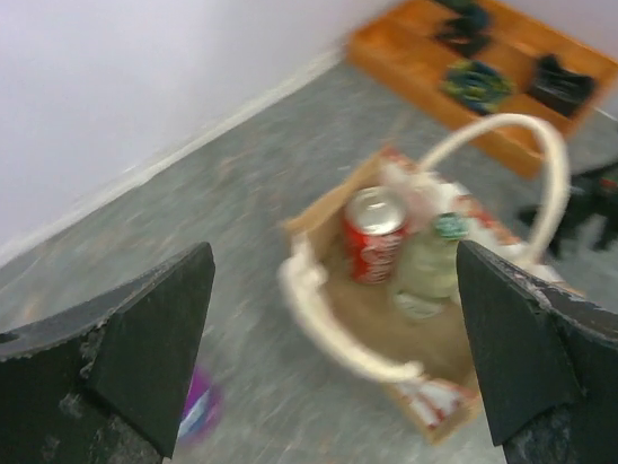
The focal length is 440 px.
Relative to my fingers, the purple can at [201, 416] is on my left.
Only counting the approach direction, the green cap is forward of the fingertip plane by twelve centimetres.
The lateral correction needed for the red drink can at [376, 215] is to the right.
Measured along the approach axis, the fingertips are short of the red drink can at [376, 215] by seventeen centimetres.
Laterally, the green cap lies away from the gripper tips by nine centimetres right.
